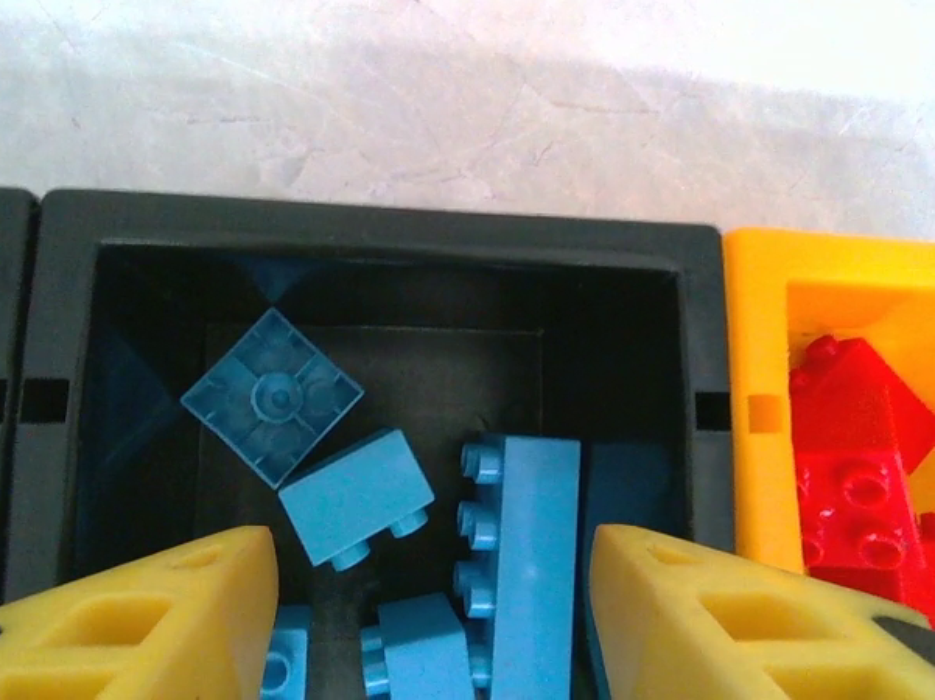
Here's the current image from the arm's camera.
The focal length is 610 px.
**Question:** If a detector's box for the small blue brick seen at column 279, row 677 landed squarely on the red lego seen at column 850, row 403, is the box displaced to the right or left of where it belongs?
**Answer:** Right.

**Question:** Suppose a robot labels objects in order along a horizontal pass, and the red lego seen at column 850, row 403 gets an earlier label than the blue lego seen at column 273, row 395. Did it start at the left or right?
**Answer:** Right.

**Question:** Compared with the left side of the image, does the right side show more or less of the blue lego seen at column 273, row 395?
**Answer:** Less.

